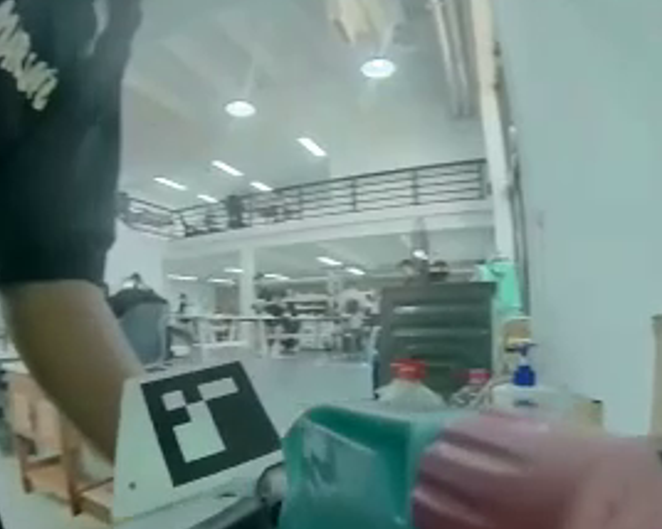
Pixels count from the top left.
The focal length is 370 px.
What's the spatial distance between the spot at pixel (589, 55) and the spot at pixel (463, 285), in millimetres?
941 millimetres
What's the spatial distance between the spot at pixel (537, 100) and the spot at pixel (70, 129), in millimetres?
1894 millimetres
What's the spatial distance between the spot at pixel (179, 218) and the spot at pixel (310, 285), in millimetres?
2346 millimetres
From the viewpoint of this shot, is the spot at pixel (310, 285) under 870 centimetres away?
yep
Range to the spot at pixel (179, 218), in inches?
226.5 inches
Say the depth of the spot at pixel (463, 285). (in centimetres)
149.6 centimetres
